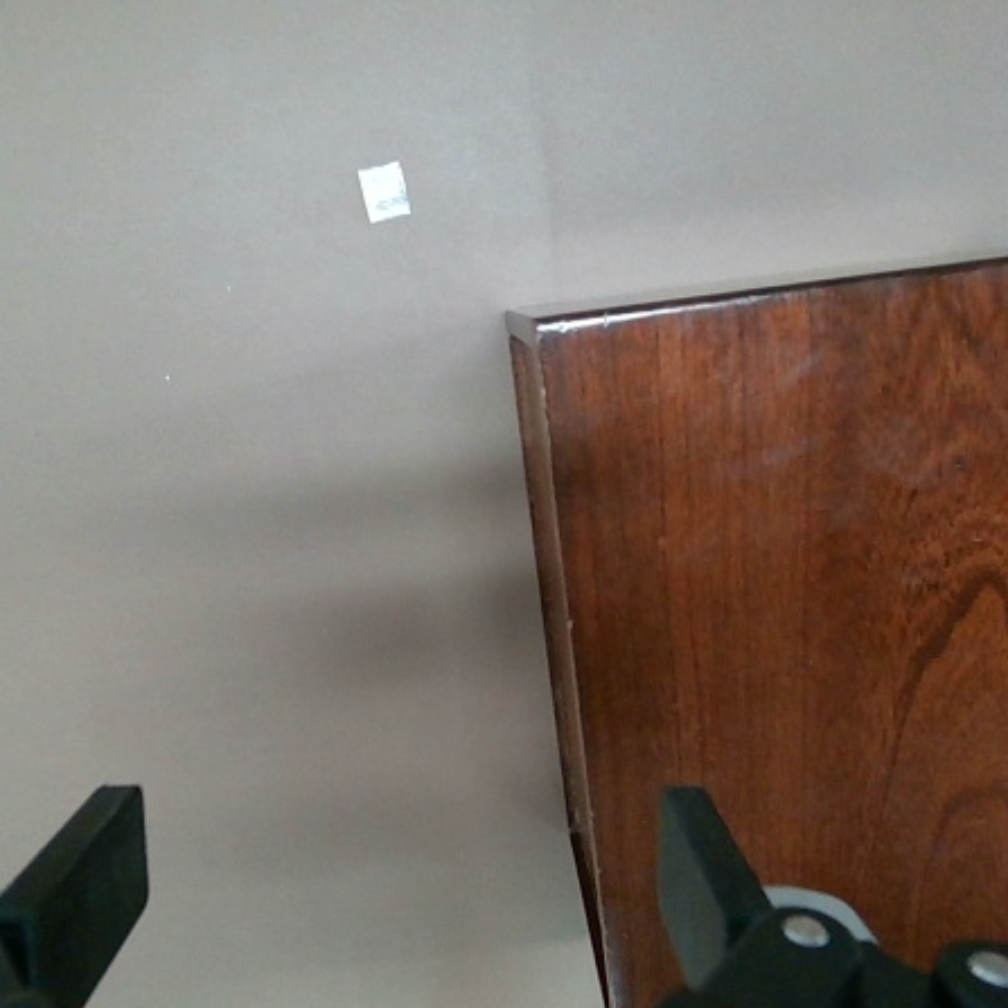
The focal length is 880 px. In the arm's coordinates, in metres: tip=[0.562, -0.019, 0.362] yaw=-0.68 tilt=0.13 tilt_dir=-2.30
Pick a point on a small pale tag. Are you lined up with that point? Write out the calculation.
Small pale tag: pixel (384, 195)
Going straight down, the gripper lands at: (444, 447)
Offset right in the picture ~ -0.031 m
Offset up in the picture ~ 0.146 m
Picture right, in the arm's axes = (cos(yaw), sin(yaw)) = (cos(-0.68), sin(-0.68)) = (0.778, -0.629)
Picture up, in the arm's axes = (-sin(yaw), cos(yaw)) = (0.629, 0.778)
Move = offset right * picture right + offset up * picture up = -0.031 * (0.778, -0.629) + 0.146 * (0.629, 0.778) = (0.068, 0.133) m
Goal = tip + move = (0.562, -0.019) + (0.068, 0.133) = (0.630, 0.114) m
Length of the move = sqrt(0.068**2 + 0.133**2) = 0.149 m
Lined up (within 0.02 m)? 0.149 >= 0.02, so no
